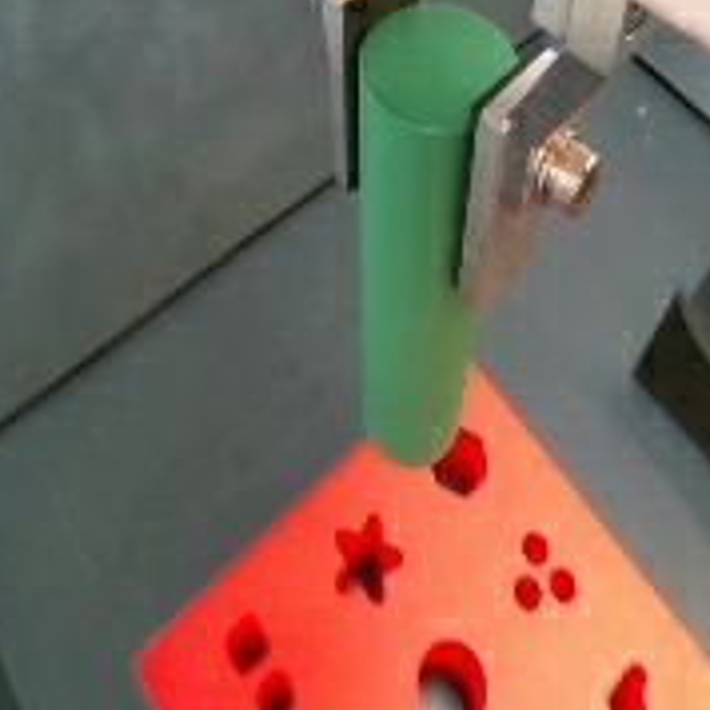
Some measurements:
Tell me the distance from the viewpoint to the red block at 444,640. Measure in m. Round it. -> 0.32m.
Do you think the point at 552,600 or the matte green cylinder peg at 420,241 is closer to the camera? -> The matte green cylinder peg at 420,241.
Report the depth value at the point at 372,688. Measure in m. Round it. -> 0.31m.
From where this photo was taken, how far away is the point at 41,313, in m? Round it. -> 0.42m.
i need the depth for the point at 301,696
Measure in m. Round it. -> 0.31m.
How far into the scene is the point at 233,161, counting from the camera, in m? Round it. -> 0.47m.
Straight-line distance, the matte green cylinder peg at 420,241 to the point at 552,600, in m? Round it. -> 0.24m.
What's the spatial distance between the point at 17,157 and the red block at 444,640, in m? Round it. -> 0.34m.
